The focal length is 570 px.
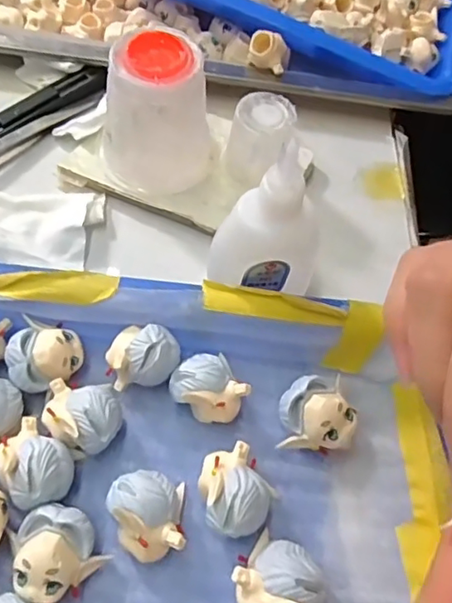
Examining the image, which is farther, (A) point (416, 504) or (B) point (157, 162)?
(B) point (157, 162)

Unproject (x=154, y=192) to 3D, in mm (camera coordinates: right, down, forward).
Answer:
(-35, -53, 273)

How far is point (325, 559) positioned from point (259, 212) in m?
0.125

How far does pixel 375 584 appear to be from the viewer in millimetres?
203

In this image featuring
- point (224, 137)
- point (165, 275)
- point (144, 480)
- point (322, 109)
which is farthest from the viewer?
point (322, 109)

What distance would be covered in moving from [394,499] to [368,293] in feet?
0.307

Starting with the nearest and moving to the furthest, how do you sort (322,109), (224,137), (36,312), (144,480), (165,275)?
(144,480)
(36,312)
(165,275)
(224,137)
(322,109)

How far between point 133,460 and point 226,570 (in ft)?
0.165

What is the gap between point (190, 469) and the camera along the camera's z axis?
0.222 m

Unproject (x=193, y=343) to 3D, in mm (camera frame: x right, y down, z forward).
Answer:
(-14, 17, 240)

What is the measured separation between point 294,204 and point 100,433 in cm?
10.7

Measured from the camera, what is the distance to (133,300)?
0.729 ft

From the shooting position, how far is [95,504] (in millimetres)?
213

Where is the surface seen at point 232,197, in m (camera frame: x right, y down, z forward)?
(0.003, -0.051, 0.276)

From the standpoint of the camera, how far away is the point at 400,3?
0.336 metres

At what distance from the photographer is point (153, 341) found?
0.216 metres

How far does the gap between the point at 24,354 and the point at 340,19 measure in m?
0.248

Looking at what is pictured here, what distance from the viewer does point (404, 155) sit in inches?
12.27

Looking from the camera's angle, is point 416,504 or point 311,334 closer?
point 416,504

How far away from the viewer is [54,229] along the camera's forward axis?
0.848 ft

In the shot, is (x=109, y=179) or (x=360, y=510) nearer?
(x=360, y=510)

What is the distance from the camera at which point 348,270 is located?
274 millimetres

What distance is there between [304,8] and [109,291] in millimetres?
207
